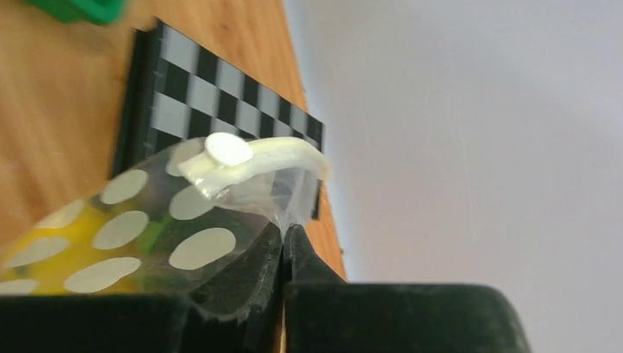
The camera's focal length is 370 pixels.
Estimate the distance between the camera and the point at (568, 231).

53.6 cm.

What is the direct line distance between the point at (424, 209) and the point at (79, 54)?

52.4 cm.

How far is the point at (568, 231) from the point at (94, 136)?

61.1 cm.

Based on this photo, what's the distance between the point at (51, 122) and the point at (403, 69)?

45.9 cm.

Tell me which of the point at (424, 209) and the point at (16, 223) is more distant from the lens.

The point at (424, 209).

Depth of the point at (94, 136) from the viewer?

33.1 cm.

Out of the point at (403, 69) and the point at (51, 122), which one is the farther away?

The point at (403, 69).

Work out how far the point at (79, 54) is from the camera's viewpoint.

32.5 cm.

